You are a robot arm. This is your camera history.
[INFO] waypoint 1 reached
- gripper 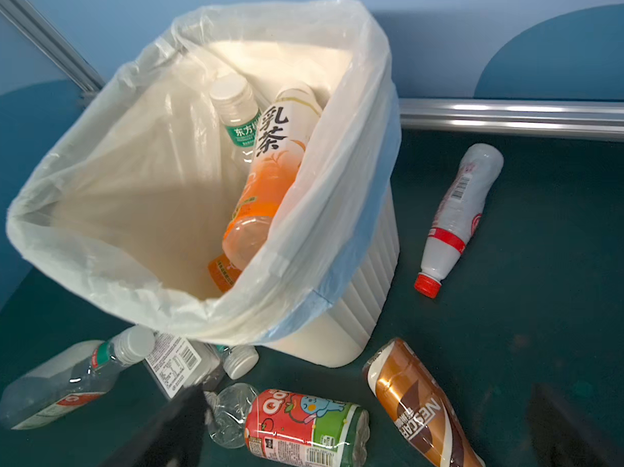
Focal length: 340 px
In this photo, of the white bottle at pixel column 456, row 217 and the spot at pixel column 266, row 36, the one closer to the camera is the spot at pixel column 266, row 36.
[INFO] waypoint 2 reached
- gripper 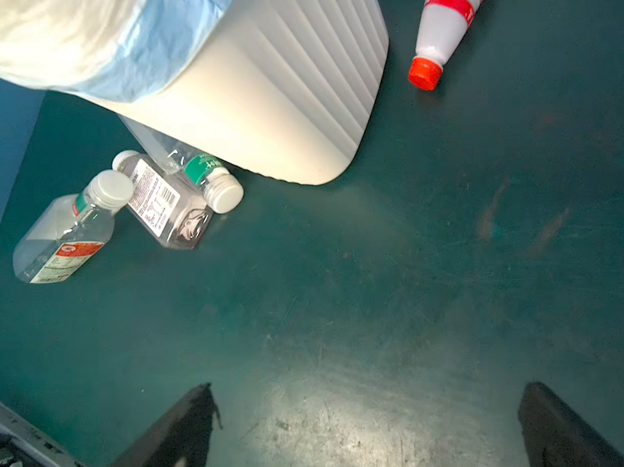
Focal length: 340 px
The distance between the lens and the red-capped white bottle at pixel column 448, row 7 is eleven inches.
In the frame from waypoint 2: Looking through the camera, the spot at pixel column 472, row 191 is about eleven inches away.
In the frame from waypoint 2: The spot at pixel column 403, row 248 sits twelve inches from the camera.
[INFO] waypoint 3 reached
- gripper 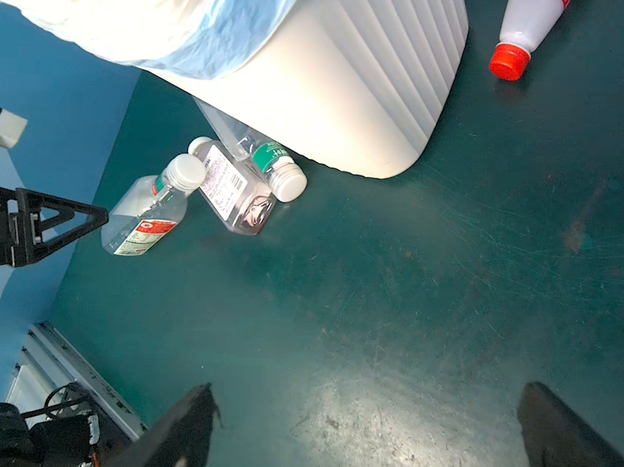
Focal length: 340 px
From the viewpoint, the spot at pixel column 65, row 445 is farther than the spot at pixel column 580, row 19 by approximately nine inches.
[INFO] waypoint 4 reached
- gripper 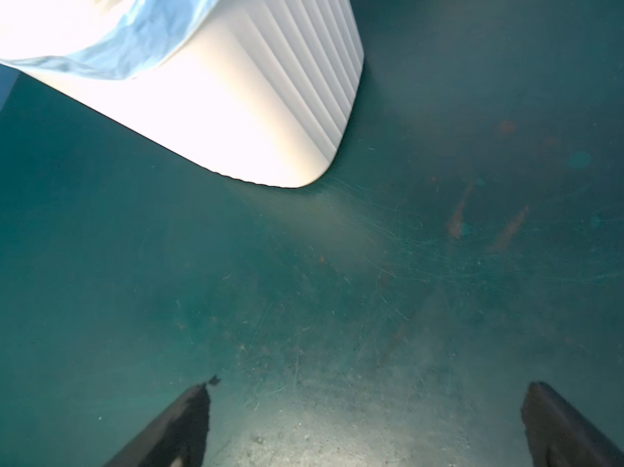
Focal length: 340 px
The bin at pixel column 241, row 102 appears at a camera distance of nine inches.
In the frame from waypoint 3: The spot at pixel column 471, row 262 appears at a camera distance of eleven inches.
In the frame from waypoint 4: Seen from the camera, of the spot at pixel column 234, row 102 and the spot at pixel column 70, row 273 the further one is the spot at pixel column 70, row 273.
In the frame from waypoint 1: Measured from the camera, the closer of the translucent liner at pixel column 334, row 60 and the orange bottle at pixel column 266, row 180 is the orange bottle.
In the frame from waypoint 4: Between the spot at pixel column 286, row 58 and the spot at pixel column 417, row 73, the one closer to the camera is the spot at pixel column 286, row 58.
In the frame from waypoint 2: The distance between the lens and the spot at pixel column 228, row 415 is fifteen inches.
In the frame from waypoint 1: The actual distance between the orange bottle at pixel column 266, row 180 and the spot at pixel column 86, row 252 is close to five inches.
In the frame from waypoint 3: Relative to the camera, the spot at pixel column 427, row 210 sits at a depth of twelve inches.
